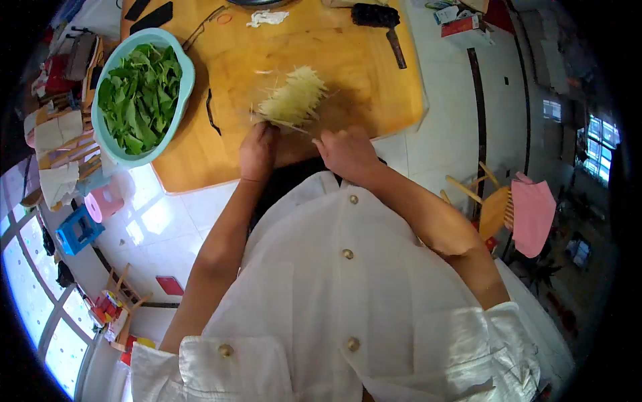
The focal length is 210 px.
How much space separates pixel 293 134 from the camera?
429 millimetres

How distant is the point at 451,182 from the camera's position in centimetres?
150.7

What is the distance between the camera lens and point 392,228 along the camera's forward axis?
9.53 inches

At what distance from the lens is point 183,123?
386 mm

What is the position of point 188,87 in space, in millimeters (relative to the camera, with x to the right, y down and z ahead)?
(-235, -201, 267)

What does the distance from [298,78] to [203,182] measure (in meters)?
0.343

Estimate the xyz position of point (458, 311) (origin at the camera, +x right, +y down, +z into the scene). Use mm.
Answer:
(117, 93, 125)

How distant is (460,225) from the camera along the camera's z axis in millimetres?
252

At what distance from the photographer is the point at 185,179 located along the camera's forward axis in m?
0.458

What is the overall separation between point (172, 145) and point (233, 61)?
10.26 inches

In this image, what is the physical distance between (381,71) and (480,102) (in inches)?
59.94

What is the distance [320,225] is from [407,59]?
1.635 ft

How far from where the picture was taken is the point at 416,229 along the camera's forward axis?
0.291m

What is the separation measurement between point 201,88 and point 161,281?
2.429m

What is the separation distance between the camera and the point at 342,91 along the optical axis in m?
0.405

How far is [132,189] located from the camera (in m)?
1.301

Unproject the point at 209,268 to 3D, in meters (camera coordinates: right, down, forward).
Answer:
(-0.175, 0.108, 0.279)
